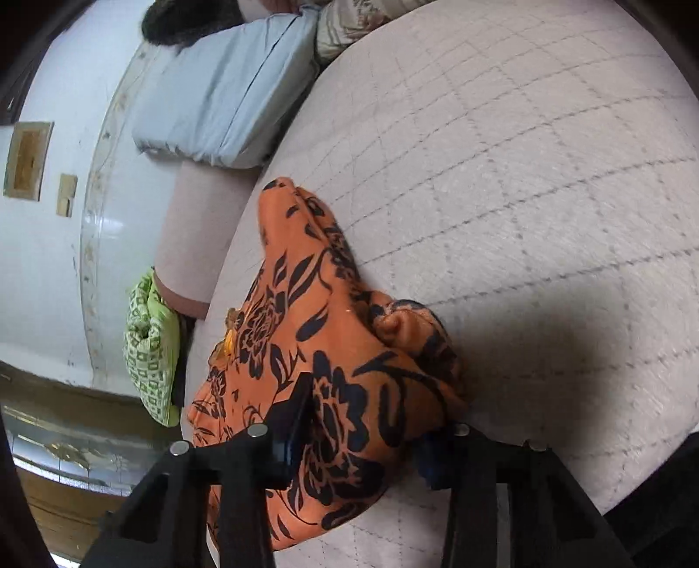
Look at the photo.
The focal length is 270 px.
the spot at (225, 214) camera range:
526 millimeters.
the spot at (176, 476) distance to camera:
53 millimeters.
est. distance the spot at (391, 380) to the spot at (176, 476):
74 millimeters.
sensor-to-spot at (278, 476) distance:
68 millimeters.
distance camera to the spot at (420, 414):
80 millimeters.
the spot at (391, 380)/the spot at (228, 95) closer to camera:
The spot at (391, 380).
